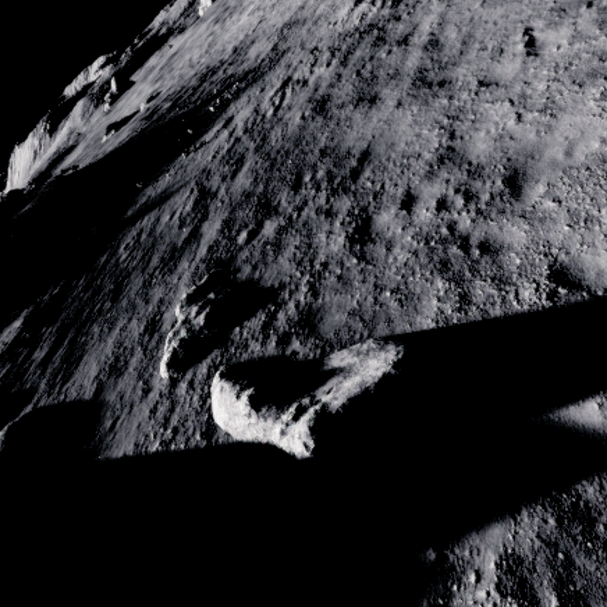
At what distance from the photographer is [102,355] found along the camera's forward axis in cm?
1189

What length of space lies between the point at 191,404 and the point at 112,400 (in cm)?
281

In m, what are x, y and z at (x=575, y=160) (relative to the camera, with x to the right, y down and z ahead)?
(3.99, -2.07, 6.47)

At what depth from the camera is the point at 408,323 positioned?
641cm

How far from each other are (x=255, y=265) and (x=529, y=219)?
583 cm

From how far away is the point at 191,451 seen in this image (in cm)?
735

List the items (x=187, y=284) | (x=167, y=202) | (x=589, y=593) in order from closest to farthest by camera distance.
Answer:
(x=589, y=593)
(x=187, y=284)
(x=167, y=202)

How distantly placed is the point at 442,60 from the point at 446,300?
7.84 metres

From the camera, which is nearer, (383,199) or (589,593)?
(589,593)

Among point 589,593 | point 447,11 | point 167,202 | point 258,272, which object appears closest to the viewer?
point 589,593

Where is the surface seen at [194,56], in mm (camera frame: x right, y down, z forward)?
(-14413, -32685, 62762)

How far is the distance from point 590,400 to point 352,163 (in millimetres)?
7815

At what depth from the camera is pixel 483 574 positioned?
12.7 ft

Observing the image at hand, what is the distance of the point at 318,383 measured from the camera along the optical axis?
20.7 feet

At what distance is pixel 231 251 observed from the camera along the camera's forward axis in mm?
11404

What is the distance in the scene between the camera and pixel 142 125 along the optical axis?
113 ft

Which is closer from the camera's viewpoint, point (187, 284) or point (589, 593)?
point (589, 593)

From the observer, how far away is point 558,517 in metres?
3.82

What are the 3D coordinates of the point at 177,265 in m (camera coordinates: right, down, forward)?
(-3.55, -1.04, 12.97)

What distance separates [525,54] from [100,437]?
11570mm

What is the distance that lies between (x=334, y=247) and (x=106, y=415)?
605 centimetres

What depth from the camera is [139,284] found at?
13812 millimetres
